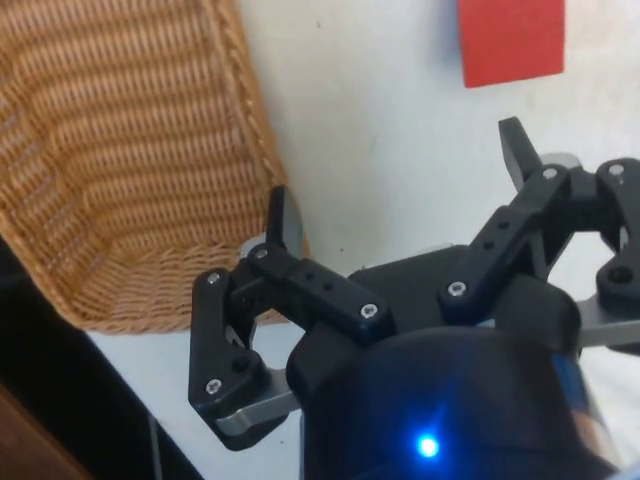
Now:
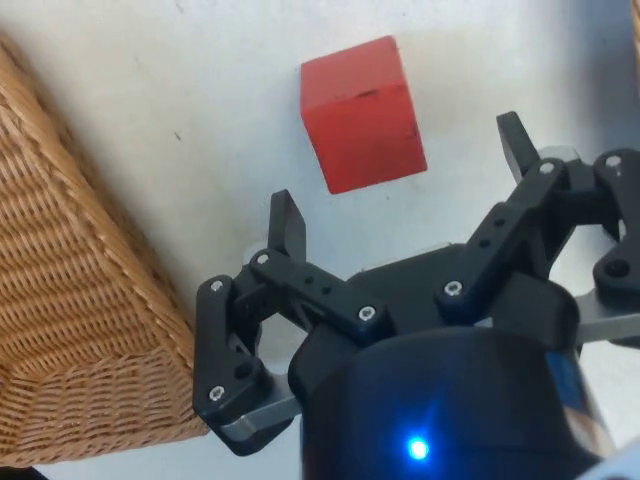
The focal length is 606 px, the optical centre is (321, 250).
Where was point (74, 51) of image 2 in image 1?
out of view
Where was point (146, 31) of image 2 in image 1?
out of view
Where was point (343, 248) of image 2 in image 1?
[446, 161]
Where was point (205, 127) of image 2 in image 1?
[346, 18]
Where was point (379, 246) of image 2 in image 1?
[481, 163]
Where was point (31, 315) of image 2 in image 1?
[142, 191]
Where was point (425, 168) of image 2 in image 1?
[561, 71]
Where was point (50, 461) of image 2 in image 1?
[140, 331]
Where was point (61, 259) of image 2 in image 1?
[184, 137]
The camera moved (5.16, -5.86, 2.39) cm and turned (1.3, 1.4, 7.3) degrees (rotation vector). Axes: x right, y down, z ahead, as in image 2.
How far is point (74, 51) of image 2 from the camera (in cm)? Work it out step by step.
Same point in image 1: out of view, so can't triangulate
Estimated depth: about 30.2 cm
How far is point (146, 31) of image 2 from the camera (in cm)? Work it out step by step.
Same point in image 1: out of view, so can't triangulate
Estimated depth: about 29.5 cm
